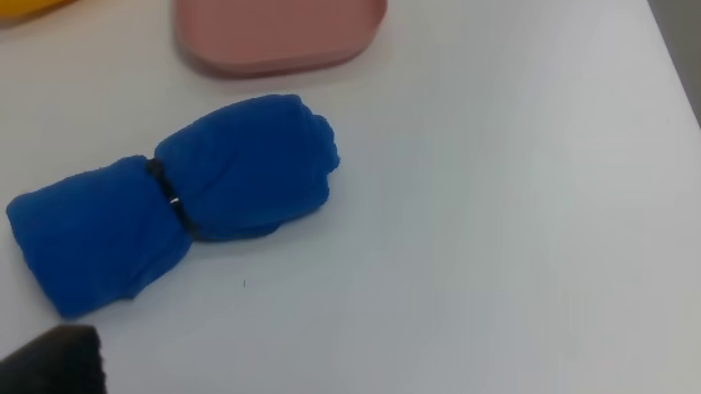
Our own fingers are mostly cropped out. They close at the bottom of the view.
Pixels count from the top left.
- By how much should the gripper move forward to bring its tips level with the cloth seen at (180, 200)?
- 10.3 inches
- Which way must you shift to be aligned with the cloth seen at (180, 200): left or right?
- Left
